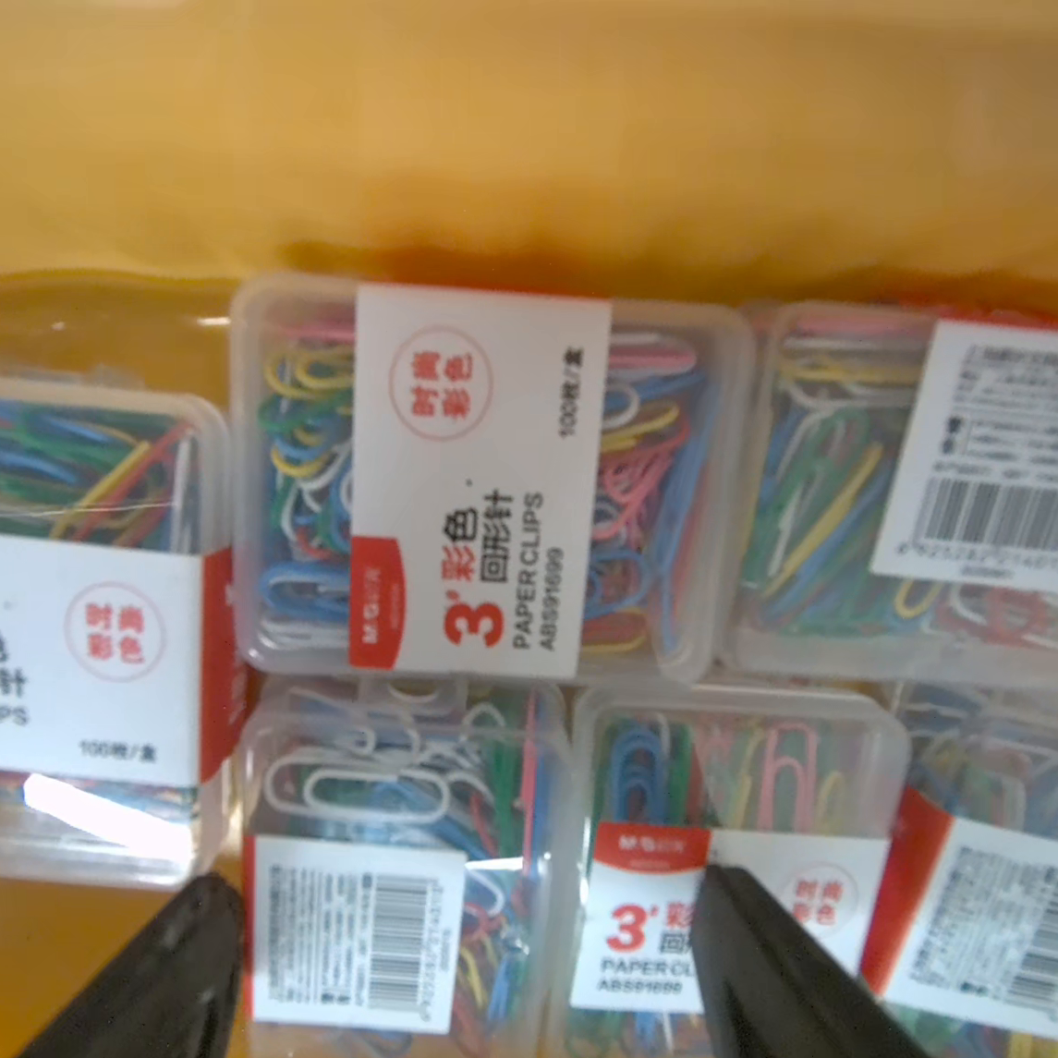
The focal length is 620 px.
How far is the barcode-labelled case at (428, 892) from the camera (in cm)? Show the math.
Actual size ~ 4.6 cm
Edge pixels: (248, 892), (551, 892)
Apparent size = 551 - 248 = 303 px
Distance = focal length * actual size / apparent size = 620 * 4.6 / 303 = 9.4 cm
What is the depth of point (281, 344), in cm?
8.1
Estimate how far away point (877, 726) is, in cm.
9.3
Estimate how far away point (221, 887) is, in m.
0.091
